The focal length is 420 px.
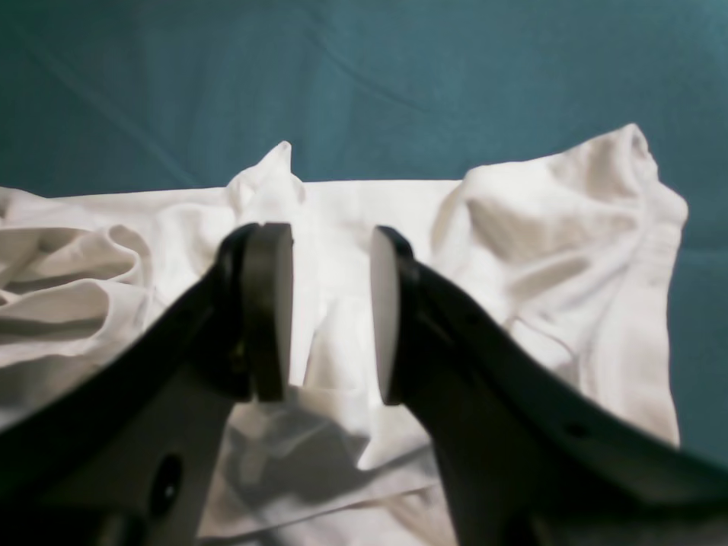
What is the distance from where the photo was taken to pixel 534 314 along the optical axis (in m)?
0.19

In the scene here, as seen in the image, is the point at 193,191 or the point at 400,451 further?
the point at 193,191

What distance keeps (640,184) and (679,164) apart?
0.04 m

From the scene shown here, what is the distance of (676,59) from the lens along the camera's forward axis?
0.795ft

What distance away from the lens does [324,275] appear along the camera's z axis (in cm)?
21.9

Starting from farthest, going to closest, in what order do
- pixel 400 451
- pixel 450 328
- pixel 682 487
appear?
pixel 400 451 > pixel 450 328 > pixel 682 487

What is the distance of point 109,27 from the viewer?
12.40 inches

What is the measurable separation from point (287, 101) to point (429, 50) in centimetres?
9.3

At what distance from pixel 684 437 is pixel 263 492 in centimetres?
18.2

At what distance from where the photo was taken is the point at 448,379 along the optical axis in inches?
3.07

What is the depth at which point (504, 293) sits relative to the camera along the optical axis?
7.85 inches

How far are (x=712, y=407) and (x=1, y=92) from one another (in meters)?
0.50

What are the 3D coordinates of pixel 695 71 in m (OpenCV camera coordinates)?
(0.178, -0.108, 0.239)

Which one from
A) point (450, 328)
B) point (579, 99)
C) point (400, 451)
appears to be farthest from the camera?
point (579, 99)

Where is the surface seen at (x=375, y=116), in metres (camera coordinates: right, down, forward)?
(0.006, -0.094, 0.252)

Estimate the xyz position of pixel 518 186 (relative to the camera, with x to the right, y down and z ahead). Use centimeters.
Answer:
(7.3, -4.1, 20.8)

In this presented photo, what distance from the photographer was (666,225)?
0.21 meters

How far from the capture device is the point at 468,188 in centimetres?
21.3

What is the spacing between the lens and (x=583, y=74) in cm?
24.6

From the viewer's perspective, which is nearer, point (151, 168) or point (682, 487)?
point (682, 487)

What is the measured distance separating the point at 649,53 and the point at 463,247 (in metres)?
0.16

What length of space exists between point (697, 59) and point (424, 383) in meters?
0.27

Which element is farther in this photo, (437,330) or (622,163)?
(622,163)
